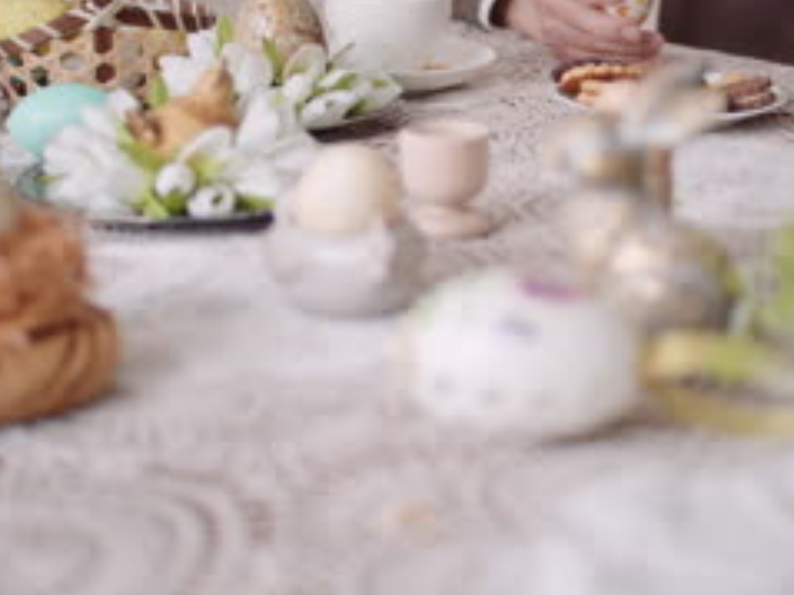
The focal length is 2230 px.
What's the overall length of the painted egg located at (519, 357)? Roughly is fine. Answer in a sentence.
The real-world length of the painted egg located at (519, 357) comes to approximately 10 cm.
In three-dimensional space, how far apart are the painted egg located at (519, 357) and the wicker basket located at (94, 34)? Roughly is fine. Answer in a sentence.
The distance separating the painted egg located at (519, 357) and the wicker basket located at (94, 34) is roughly 55 cm.
